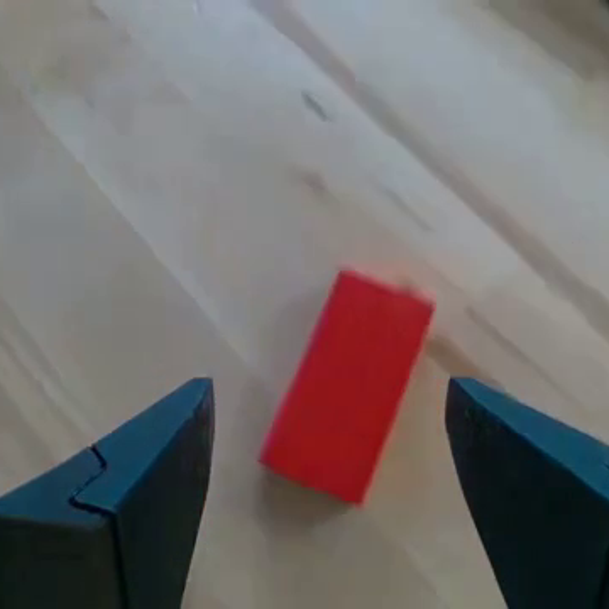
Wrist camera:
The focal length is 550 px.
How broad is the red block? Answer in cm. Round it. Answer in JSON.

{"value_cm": 3}

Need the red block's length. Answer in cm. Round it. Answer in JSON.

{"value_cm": 6}

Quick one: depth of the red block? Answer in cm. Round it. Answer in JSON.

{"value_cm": 15}

